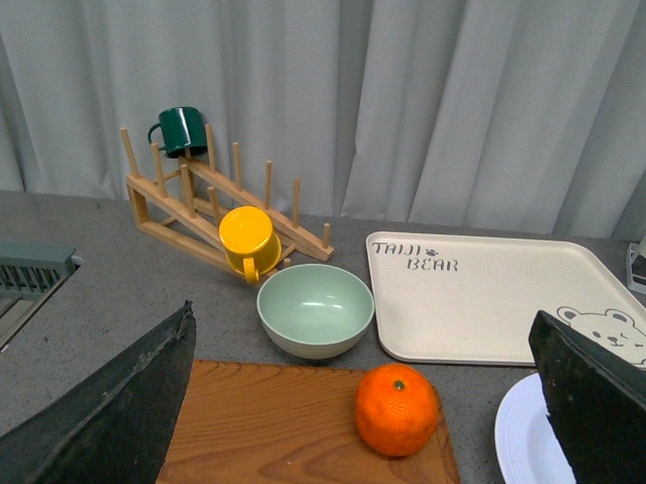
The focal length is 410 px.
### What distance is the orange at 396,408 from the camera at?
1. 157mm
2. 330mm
2. 330mm

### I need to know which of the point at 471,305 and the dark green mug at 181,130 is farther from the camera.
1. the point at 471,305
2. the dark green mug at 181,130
2. the dark green mug at 181,130

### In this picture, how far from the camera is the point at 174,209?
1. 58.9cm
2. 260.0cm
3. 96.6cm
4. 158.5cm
1. 58.9cm

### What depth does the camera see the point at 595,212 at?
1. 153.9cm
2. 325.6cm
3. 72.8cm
3. 72.8cm

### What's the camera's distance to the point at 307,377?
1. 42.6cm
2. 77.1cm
1. 42.6cm

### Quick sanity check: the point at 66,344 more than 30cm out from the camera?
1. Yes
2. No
1. Yes

